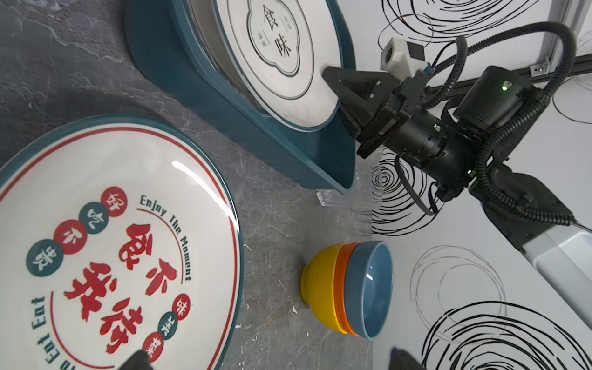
Question: Depth-wise, the red-lettered plate seen at 89,278 or pixel 247,93: which comes first? Use a full sentence.
Answer: Looking at the red-lettered plate seen at 89,278 and pixel 247,93, what sits nearer the lens is the red-lettered plate seen at 89,278.

Question: Depth reading at pixel 274,234 (inches)? Use a full sentence.
Answer: The distance from the camera to pixel 274,234 is 15.2 inches.

Question: How far apart, point to point, are pixel 247,93 and the red-lettered plate seen at 89,278 (inches)? Use a full sentence.
Answer: The vector from pixel 247,93 to the red-lettered plate seen at 89,278 has a length of 6.9 inches.

